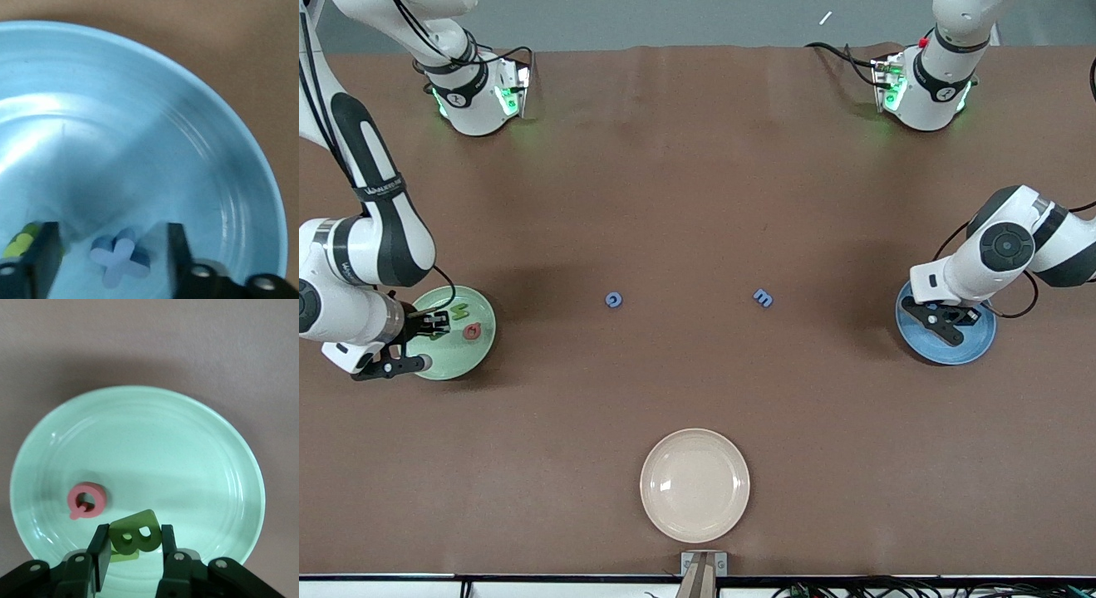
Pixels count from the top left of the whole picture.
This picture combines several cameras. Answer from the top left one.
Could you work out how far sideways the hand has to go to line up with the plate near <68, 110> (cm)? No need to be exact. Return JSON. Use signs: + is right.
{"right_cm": -2}
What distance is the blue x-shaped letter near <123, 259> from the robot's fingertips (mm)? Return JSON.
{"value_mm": 6}
